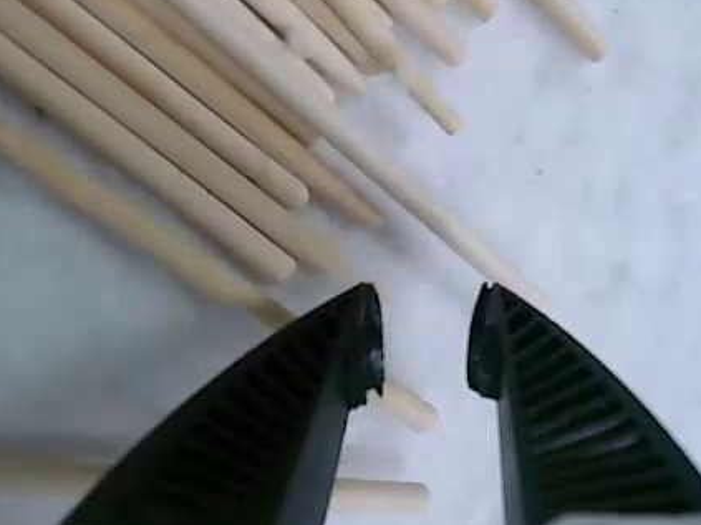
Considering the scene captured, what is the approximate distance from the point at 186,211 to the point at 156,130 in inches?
0.60

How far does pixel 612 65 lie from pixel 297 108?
0.075 m

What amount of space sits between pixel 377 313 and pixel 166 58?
0.059 meters

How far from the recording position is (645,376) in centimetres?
16.9

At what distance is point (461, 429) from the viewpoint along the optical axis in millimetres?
162

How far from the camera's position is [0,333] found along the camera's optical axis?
138 mm

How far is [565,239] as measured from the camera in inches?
6.39

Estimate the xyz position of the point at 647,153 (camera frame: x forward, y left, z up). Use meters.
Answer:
(0.167, -0.069, 0.025)

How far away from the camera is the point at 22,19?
13.0cm

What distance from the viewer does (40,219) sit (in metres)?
0.139

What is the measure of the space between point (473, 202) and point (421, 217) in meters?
0.013

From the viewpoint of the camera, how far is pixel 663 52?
16.6 centimetres

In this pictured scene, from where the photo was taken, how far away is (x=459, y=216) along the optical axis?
0.513ft

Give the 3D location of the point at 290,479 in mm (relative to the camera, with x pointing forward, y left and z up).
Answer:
(94, 7, -26)

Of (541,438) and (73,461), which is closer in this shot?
(541,438)

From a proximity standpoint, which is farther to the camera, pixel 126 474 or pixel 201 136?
pixel 201 136
